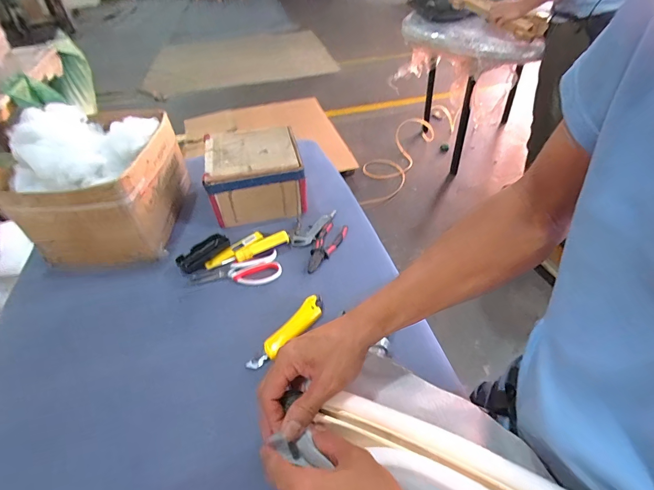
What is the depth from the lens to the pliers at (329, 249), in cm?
74.8
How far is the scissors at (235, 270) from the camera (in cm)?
70.2
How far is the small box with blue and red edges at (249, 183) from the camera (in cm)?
84.9
